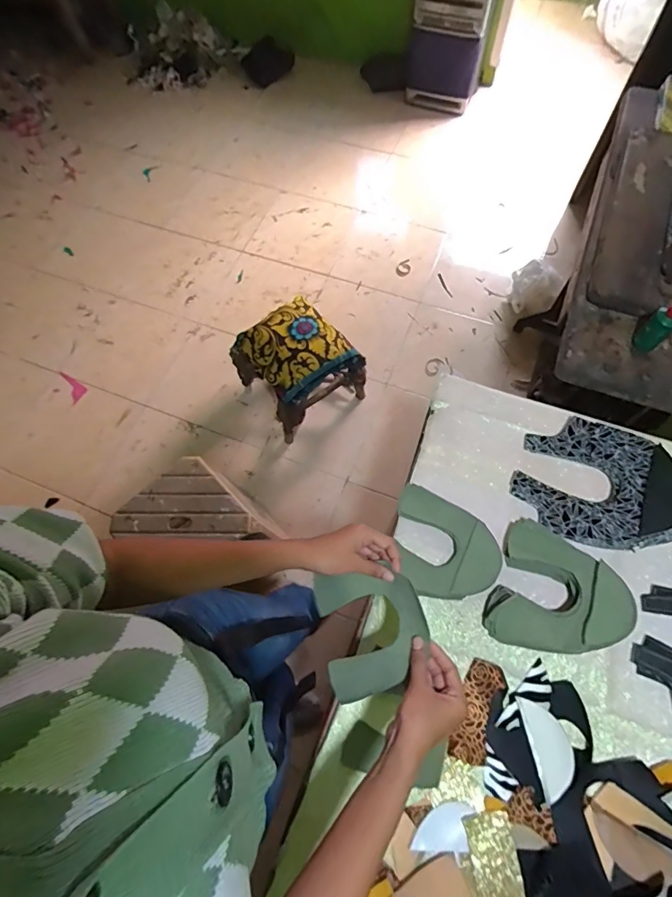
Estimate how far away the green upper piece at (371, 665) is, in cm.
52.6
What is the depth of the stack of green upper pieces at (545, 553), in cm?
61.9
